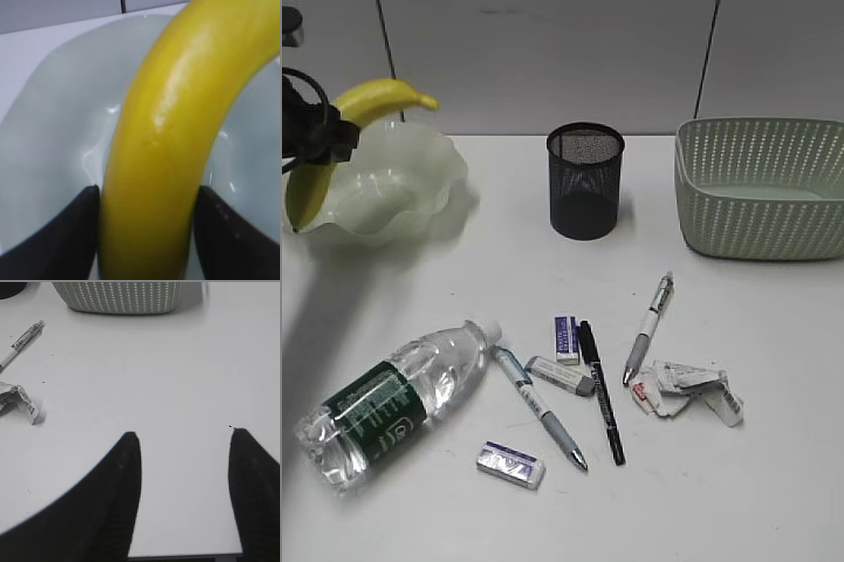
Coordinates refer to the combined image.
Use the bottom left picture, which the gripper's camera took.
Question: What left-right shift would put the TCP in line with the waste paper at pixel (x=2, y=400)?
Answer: 0.203 metres to the left.

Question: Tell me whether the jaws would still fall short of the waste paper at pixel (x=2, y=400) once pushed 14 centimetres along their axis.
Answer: Yes.

